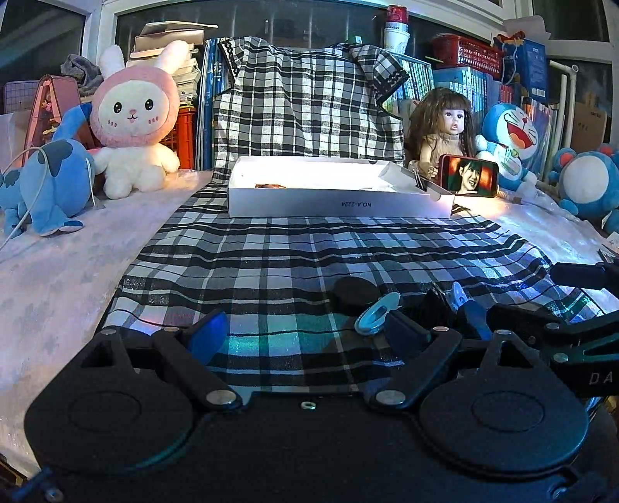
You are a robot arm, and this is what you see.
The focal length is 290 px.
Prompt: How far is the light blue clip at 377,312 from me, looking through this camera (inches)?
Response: Roughly 6.9 inches.

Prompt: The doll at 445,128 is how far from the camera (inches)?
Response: It's roughly 21.0 inches from the lens.

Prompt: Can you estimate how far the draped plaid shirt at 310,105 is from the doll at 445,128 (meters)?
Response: roughly 0.292 meters

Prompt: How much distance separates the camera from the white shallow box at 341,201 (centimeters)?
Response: Its depth is about 33.7 centimeters.

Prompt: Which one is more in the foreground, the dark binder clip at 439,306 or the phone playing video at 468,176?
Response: The dark binder clip is nearer the lens.

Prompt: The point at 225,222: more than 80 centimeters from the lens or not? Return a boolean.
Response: False

